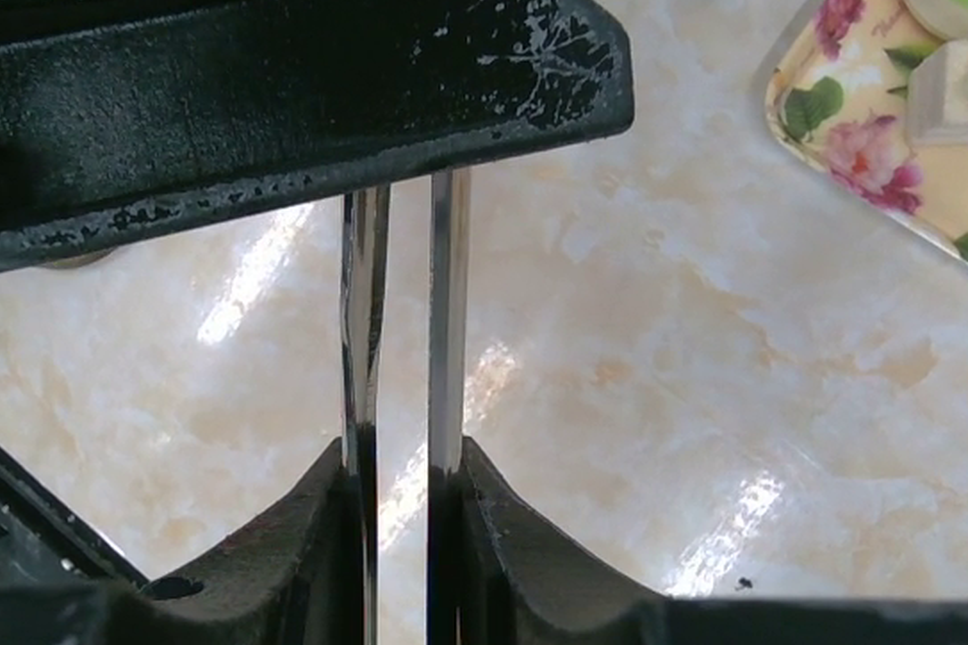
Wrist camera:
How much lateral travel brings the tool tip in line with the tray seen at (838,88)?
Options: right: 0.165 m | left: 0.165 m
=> right: 0.165 m
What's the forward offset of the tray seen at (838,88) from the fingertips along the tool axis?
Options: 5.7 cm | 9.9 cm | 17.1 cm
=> 17.1 cm
